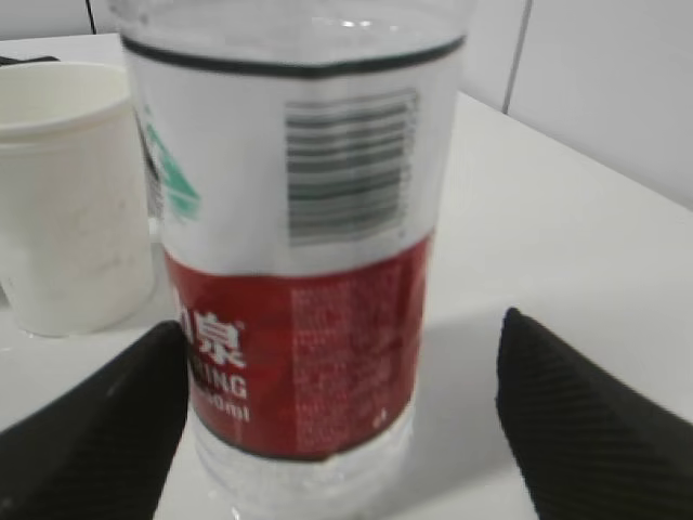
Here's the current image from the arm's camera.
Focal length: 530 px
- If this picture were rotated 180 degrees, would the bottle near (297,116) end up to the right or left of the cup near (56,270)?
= left
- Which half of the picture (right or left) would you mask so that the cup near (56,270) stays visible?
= right
